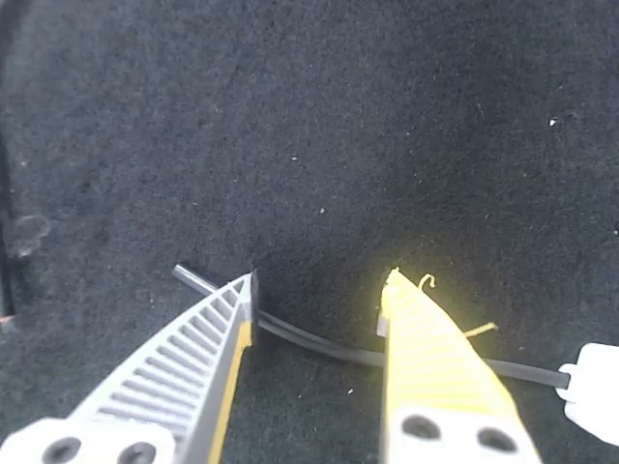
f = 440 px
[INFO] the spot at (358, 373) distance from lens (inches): 5.5
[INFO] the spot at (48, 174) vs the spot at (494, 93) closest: spot at (48, 174)
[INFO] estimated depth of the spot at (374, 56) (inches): 5.4
